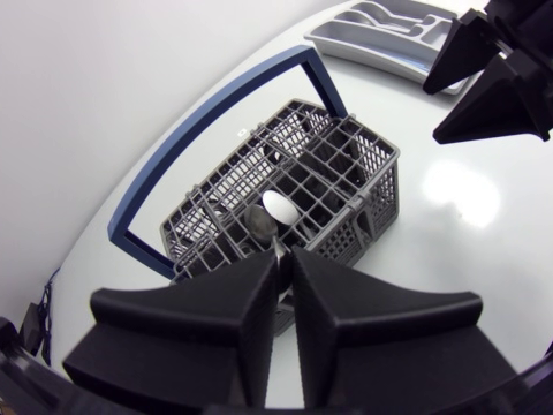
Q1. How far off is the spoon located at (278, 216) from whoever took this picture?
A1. The spoon located at (278, 216) sits about 0.193 meters away.

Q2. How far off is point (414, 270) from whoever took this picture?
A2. Point (414, 270) sits about 0.252 meters away.

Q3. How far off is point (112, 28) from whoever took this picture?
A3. Point (112, 28) sits about 0.406 meters away.

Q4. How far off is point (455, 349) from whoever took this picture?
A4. Point (455, 349) sits about 0.035 meters away.

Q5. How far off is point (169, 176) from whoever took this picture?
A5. Point (169, 176) sits about 0.526 meters away.

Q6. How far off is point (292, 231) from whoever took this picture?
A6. Point (292, 231) sits about 0.199 meters away.

